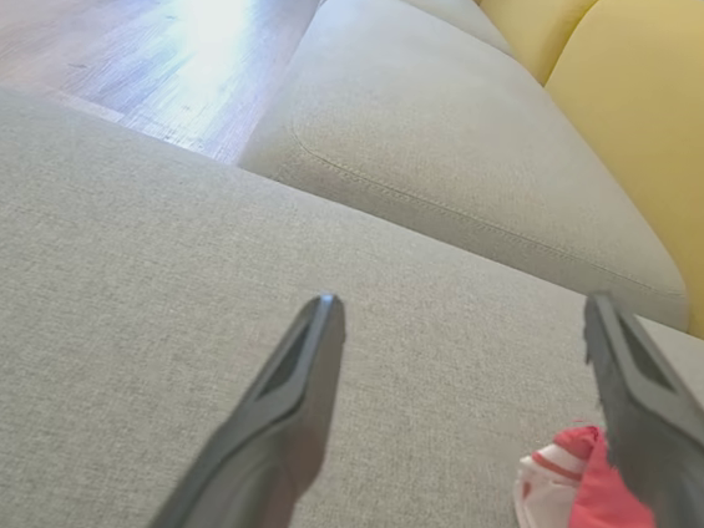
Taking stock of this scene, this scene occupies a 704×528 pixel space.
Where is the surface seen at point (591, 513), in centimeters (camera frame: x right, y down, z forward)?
(9.5, 10.1, 23.2)

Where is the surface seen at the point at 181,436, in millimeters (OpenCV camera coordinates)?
(-62, 64, 241)

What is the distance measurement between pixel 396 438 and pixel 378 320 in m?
0.081

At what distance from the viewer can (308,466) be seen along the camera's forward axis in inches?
3.40

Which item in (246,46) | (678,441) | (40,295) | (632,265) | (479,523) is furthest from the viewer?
(246,46)

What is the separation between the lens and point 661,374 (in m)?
0.080

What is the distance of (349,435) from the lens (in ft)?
0.867

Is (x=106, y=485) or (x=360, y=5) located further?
(x=360, y=5)

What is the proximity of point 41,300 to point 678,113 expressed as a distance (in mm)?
974

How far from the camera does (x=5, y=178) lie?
34.7 cm

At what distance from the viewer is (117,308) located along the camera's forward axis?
28.6 cm

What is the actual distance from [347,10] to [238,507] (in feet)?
3.998

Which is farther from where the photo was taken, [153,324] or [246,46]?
[246,46]

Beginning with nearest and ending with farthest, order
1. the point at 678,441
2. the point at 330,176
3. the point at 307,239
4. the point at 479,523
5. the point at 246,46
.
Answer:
the point at 678,441 < the point at 479,523 < the point at 307,239 < the point at 330,176 < the point at 246,46

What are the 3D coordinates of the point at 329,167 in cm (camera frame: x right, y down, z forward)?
(-2.1, -9.6, 62.0)

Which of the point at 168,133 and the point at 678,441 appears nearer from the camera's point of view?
the point at 678,441

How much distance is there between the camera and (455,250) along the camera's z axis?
47.5cm

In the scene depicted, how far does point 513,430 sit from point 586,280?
16.17 inches

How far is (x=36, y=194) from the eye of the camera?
0.342 m

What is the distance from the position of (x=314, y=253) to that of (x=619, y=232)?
1.592ft

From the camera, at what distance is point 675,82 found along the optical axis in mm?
975

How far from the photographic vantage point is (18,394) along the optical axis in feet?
0.776

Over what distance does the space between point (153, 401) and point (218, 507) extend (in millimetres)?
193
